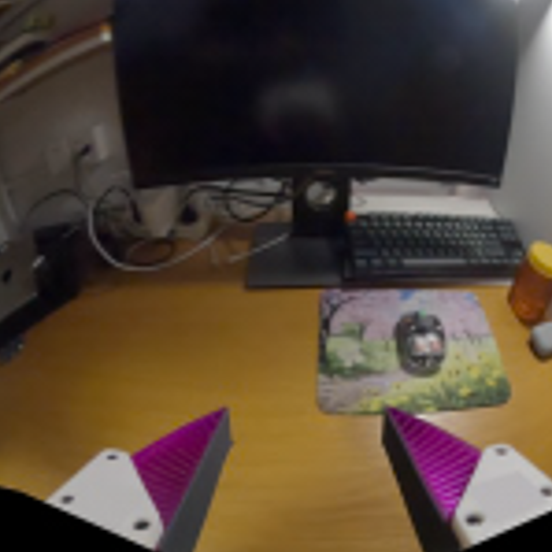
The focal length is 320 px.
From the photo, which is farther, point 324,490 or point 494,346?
point 494,346

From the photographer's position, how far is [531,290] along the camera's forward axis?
0.39 m

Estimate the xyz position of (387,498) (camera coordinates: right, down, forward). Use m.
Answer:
(0.111, 0.232, 0.265)

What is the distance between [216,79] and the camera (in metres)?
0.34

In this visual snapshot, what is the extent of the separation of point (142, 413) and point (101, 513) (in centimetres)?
34.0

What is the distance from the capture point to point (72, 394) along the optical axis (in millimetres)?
380

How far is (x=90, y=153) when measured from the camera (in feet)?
2.00

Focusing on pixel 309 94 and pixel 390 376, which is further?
pixel 390 376

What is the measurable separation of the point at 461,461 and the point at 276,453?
272mm

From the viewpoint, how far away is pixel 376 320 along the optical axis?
453mm

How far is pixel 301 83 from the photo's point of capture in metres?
0.34

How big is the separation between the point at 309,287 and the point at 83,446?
0.42 metres

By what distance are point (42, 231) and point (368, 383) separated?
86.7 cm

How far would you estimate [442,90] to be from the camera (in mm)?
329

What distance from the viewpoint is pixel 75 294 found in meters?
0.54

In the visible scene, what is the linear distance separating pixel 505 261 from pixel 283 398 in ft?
1.47

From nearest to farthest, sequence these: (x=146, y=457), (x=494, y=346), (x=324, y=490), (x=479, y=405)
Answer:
(x=146, y=457) < (x=324, y=490) < (x=479, y=405) < (x=494, y=346)

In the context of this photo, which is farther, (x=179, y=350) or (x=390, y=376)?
(x=179, y=350)

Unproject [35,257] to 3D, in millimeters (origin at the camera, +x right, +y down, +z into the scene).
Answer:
(-533, -48, 558)

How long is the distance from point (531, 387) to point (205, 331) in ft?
1.59

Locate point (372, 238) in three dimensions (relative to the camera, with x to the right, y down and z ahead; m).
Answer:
(0.154, -0.061, 0.505)

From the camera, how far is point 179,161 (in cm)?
41.1

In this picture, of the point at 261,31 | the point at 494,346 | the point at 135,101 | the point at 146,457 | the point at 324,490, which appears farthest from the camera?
the point at 494,346
